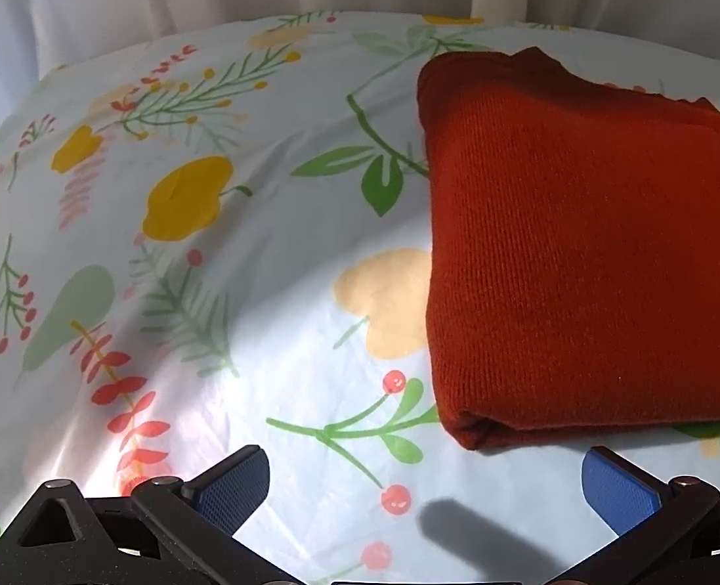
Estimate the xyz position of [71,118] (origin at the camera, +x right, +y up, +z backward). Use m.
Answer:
(-0.315, 0.191, -0.444)

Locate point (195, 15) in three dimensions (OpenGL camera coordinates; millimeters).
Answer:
(-208, 335, -507)

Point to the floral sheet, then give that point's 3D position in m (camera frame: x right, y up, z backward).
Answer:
(265, 358), at (-0.049, -0.033, -0.250)

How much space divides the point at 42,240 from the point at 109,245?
0.085 meters

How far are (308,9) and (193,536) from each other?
1.794ft

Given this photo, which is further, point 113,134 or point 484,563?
point 113,134

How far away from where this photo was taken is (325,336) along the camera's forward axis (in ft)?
0.827

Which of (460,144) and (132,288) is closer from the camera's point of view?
(460,144)

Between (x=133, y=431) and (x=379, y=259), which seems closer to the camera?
(x=133, y=431)

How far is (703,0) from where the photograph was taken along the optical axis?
0.374m

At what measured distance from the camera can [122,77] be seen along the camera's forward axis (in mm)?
465

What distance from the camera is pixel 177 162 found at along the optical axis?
1.173 ft

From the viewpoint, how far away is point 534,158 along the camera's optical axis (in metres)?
0.219

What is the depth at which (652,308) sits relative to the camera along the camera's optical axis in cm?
17.6

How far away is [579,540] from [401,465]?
0.280 ft

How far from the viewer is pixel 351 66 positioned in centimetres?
39.6

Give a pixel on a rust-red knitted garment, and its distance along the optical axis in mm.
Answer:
[619, 253], 190 mm

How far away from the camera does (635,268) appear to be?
0.186 meters

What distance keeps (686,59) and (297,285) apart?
1.421ft
